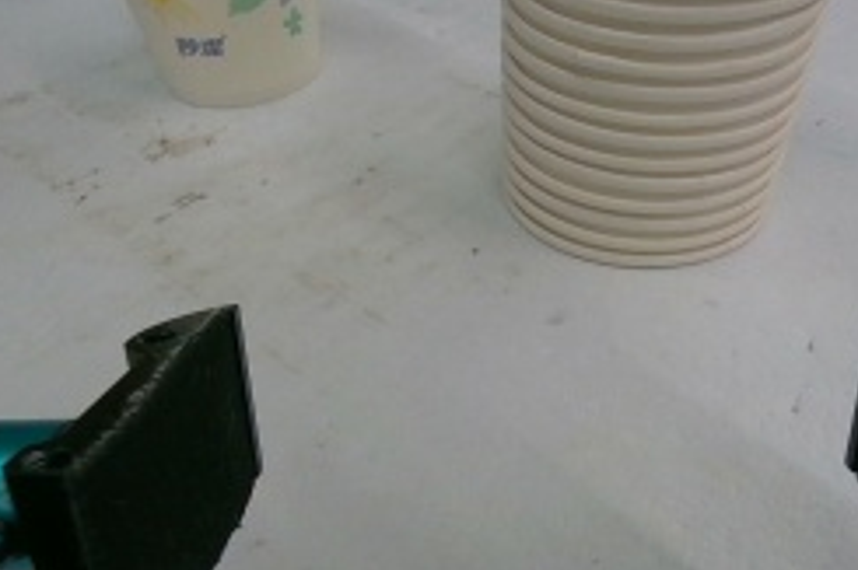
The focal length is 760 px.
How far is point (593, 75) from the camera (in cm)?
15.5
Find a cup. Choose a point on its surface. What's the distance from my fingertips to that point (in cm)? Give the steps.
Where the fingertips would meet: at (553, 431), depth ≈ 11.2 cm
Cup: at (218, 29), depth ≈ 22.3 cm
Forward = object depth - fingertip depth = 22.3 - 11.2 = 11.1 cm
Right of the fingertips ≈ -8.9 cm
Down from the fingertips ≈ -11.2 cm
Total distance = sqrt(forward^2 + right^2 + down^2) = sqrt(11.1^2 + (-8.9)^2 + (-11.2)^2) = 18.1 cm
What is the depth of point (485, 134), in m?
0.225
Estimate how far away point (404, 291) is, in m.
0.177
